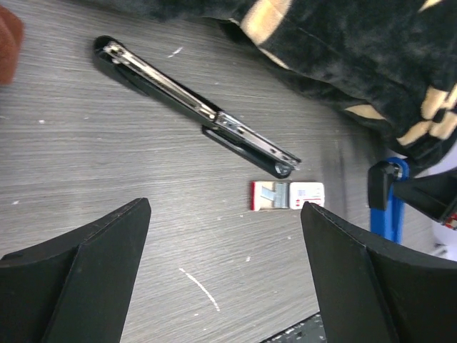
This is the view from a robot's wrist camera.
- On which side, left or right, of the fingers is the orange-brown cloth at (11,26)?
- left
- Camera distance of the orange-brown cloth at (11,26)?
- roughly 0.223 meters
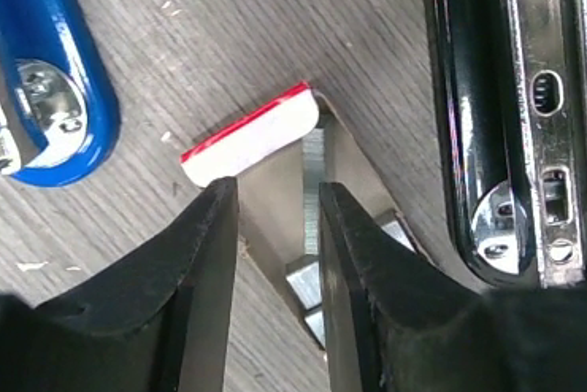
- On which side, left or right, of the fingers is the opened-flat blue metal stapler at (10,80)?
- left
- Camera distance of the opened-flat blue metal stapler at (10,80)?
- roughly 0.137 meters
